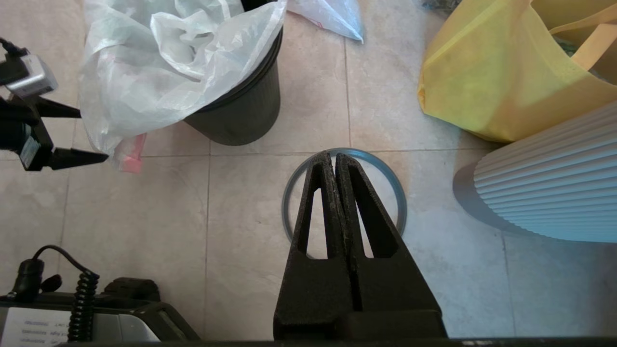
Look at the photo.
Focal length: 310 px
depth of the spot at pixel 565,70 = 0.366 m
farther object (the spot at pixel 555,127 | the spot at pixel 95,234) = The spot at pixel 95,234
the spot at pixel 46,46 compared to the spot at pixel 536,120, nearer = The spot at pixel 536,120
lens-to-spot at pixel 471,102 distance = 0.551 m
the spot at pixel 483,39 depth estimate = 0.495 m
